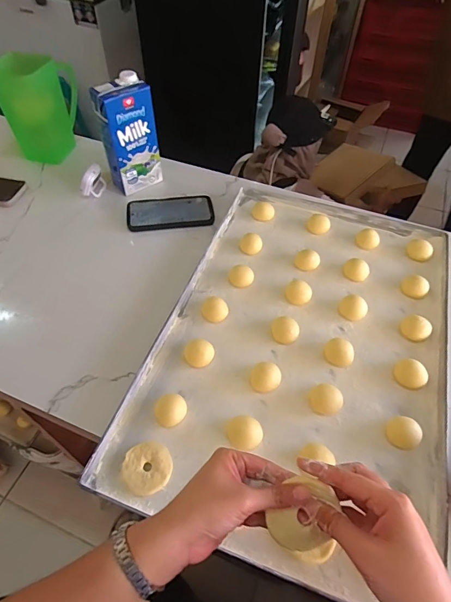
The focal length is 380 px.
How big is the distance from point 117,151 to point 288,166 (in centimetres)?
63.8

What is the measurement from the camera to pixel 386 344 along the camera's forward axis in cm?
58.3

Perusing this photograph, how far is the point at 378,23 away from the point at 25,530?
9.293 feet

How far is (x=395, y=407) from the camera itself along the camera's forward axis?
0.53 meters

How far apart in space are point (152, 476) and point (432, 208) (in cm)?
227.5

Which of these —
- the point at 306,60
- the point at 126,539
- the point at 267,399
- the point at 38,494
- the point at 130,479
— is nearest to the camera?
the point at 126,539

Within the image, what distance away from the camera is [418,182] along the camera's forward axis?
1.47 meters

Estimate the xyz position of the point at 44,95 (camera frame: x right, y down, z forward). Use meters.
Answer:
(-0.355, -0.405, 0.746)

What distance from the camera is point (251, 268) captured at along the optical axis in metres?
0.67

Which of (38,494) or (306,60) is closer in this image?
(38,494)

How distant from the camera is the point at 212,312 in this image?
59.3 cm

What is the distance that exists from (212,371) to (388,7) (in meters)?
2.39

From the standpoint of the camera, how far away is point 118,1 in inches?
63.40

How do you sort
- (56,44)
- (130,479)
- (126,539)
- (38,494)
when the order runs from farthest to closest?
(56,44), (38,494), (130,479), (126,539)

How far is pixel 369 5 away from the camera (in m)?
2.02

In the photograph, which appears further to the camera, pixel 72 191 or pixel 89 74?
pixel 89 74

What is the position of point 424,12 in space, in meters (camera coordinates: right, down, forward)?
(1.064, -1.538, 2.027)

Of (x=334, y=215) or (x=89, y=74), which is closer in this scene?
(x=334, y=215)

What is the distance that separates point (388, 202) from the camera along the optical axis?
1.49 m

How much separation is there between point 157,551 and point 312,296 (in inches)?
17.30

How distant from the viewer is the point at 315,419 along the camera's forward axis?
51.2 centimetres

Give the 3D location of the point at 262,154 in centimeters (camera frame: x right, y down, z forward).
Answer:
(11.4, -45.5, 118.1)

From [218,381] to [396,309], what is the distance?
317 millimetres
